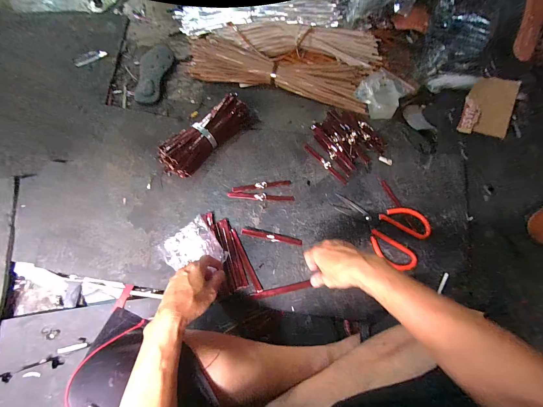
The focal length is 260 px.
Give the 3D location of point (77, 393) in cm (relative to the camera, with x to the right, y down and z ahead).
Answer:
(-23.5, 23.0, 31.3)

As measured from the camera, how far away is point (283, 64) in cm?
74.6

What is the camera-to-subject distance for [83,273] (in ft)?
1.877

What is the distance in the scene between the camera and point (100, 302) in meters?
0.565

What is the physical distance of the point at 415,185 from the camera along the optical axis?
620mm

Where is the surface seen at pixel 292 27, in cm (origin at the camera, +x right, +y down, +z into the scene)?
(6.2, -51.3, 75.3)

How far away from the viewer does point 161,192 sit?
2.075ft

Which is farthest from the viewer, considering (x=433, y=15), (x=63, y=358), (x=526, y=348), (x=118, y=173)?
(x=433, y=15)

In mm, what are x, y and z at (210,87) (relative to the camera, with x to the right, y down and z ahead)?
(-184, -349, 779)

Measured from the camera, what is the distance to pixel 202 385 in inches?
14.15

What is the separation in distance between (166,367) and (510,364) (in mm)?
376

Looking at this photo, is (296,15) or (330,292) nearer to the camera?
(330,292)

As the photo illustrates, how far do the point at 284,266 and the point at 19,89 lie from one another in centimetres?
88.9

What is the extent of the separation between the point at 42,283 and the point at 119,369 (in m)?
0.430

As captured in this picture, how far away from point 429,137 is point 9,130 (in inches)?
44.62

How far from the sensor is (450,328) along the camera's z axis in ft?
0.995

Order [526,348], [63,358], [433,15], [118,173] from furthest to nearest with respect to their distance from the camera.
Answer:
1. [433,15]
2. [118,173]
3. [63,358]
4. [526,348]

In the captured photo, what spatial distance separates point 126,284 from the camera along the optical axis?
1.849 feet

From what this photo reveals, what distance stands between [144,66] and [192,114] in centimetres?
23.6

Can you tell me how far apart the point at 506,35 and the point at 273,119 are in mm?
649

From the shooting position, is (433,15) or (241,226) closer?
(241,226)

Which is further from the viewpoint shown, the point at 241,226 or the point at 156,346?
the point at 241,226

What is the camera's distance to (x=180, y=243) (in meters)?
0.574
